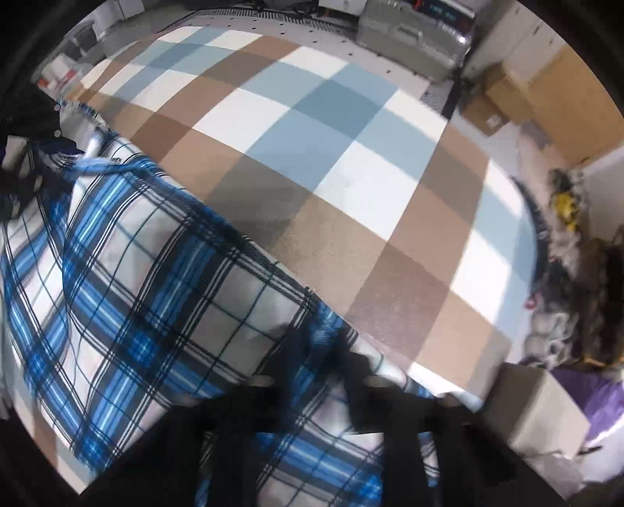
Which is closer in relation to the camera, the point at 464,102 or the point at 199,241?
the point at 199,241

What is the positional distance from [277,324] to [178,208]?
92 millimetres

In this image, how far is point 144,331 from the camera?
11.1 centimetres

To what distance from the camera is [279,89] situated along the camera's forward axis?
0.155m

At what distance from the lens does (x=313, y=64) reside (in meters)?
0.162

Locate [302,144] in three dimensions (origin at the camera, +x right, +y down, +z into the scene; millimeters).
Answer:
(-12, -85, 149)

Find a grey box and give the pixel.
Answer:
(542, 410)

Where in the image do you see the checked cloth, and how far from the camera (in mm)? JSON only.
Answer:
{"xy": [312, 156], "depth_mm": 149}

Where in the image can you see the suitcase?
(413, 39)

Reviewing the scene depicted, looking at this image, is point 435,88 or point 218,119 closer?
point 218,119

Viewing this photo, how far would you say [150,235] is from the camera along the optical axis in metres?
0.119

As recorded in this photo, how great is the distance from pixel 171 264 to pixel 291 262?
0.236 feet

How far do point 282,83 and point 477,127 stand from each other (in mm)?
895

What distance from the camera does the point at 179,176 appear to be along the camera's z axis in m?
0.137

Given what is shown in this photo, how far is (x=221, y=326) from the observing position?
12.0 cm

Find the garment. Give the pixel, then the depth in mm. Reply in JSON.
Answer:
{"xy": [148, 273], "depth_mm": 116}

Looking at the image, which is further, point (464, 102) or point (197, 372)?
point (464, 102)

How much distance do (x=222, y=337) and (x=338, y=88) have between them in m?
0.207

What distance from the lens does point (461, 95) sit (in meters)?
0.667

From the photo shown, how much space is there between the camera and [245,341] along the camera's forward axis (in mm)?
121

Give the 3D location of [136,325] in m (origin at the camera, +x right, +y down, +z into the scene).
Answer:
(-0.110, 0.034, 0.110)
